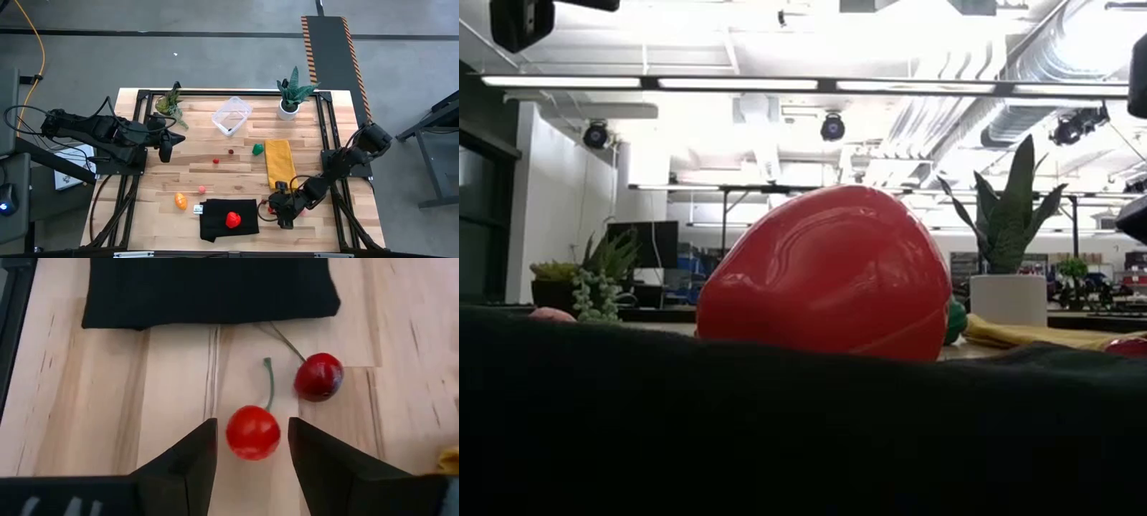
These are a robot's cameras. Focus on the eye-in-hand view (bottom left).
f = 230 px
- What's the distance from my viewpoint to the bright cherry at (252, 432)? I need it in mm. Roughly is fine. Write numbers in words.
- One hundred two millimetres.
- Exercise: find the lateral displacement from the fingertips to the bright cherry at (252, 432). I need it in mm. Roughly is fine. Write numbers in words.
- Left: two millimetres.
